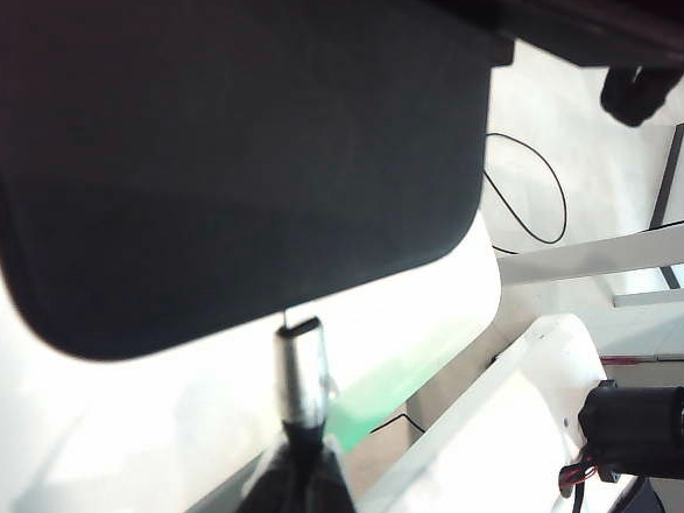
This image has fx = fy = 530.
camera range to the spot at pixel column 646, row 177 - 262 cm
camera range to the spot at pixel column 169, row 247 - 7 cm
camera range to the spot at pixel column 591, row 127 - 228 cm
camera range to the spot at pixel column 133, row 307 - 7 cm
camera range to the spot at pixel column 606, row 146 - 236 cm
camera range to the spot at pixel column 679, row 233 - 81 cm
